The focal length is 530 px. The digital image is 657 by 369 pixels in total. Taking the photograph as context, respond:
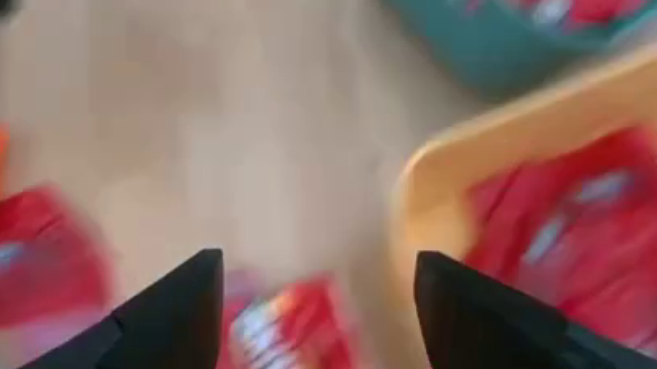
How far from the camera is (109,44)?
0.280 meters

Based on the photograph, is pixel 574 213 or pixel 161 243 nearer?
pixel 161 243

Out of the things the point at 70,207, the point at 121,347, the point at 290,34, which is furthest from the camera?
the point at 290,34

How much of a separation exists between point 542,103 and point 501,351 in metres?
0.154

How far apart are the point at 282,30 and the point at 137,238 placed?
0.460ft

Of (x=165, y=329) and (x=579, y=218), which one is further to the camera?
(x=579, y=218)

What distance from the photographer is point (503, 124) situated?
210 millimetres

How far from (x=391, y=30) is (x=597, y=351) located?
26.1cm

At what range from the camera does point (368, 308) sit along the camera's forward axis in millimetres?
251

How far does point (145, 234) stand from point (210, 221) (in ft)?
0.104

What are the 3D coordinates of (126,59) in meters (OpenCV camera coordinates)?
(-0.111, -0.068, 0.278)

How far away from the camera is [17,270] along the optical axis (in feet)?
0.743

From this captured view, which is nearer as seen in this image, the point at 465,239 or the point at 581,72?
the point at 465,239

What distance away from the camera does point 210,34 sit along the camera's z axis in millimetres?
290

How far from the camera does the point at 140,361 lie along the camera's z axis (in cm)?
5.9

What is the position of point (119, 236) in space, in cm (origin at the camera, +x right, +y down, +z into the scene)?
(-10.1, 2.5, 24.6)

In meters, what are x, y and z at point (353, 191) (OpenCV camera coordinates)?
(0.012, 0.003, 0.270)

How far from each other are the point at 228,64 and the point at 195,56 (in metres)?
0.019

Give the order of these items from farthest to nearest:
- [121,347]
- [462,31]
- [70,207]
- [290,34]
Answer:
[290,34], [462,31], [70,207], [121,347]

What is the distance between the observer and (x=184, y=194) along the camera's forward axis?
0.844 feet

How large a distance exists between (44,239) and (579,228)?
0.254 m

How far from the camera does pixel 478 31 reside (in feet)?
0.846

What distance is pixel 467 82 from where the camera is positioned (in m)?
0.298
